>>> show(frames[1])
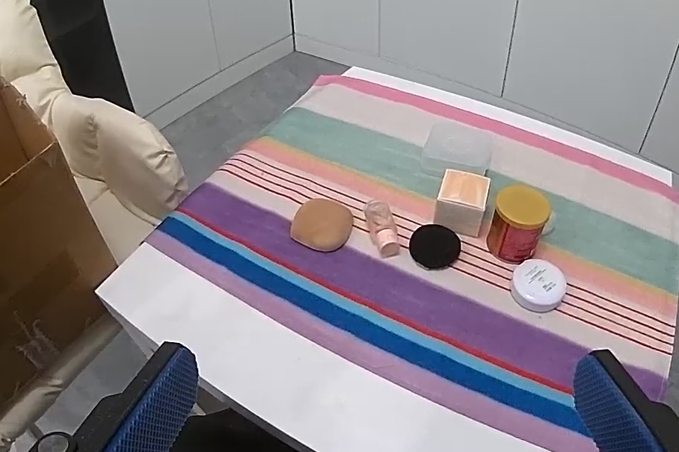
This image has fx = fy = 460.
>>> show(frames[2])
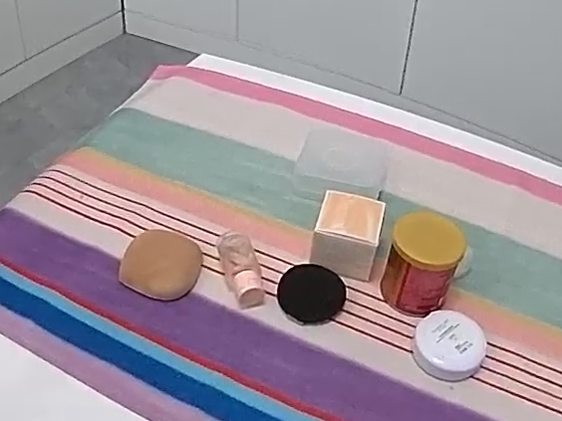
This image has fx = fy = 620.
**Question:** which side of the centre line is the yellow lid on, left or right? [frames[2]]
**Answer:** right

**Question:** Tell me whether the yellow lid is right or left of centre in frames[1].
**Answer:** right

